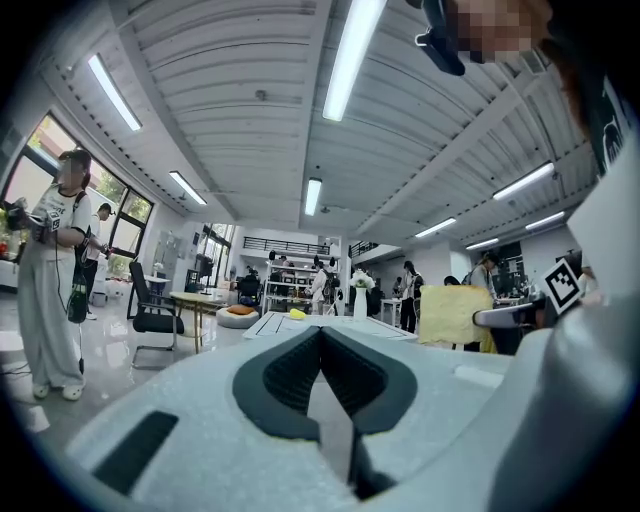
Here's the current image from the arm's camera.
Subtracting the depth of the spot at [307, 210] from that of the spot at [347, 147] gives -1.15 meters.
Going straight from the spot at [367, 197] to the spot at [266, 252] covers 3.71 meters.
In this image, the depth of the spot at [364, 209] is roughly 3.51 meters.
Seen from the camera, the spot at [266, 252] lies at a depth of 5.08 meters.
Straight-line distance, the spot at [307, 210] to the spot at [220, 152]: 1.92 meters.
